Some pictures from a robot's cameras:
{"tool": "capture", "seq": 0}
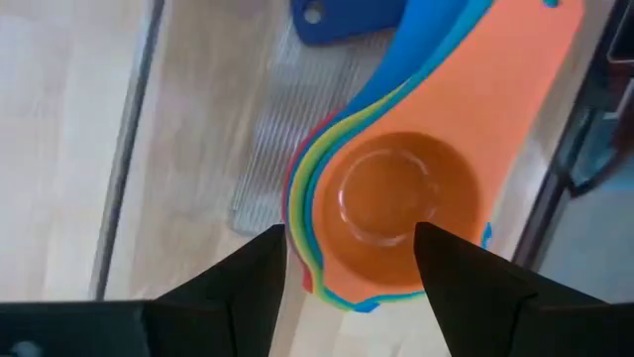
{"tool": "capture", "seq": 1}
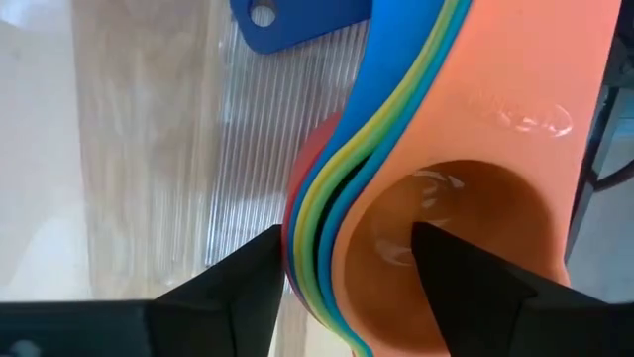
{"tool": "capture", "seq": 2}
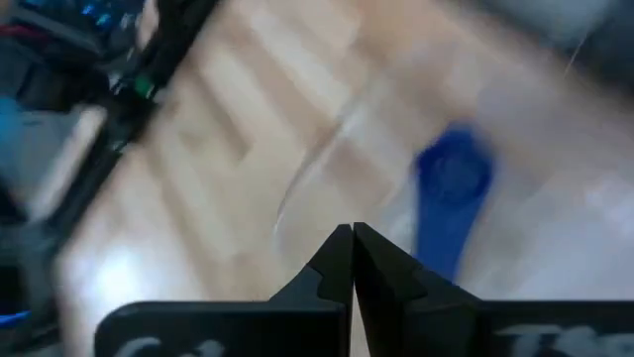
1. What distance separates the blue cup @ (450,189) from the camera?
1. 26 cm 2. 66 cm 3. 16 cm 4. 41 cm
1.
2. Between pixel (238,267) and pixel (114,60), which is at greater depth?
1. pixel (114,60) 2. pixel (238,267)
1.
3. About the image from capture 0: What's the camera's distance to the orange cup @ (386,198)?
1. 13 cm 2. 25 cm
1.
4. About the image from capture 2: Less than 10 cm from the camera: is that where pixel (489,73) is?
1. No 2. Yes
1.
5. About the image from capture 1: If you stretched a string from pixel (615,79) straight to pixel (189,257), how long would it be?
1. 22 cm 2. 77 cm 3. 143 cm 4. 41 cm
1.
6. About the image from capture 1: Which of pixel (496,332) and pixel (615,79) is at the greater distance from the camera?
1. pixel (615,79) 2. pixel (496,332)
1.
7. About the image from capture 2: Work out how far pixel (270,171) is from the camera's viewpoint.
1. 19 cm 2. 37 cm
2.
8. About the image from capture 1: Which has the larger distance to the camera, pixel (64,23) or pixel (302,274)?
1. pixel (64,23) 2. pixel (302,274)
1.
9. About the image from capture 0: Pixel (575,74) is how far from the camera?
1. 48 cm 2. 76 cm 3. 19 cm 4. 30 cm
3.
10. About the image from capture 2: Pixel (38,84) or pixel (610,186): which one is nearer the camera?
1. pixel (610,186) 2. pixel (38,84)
1.
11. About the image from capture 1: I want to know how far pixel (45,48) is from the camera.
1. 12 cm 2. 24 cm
1.
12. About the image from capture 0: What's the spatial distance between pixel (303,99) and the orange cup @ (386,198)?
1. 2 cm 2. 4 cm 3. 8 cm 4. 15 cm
3.
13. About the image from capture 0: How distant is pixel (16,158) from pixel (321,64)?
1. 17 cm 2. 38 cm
1.
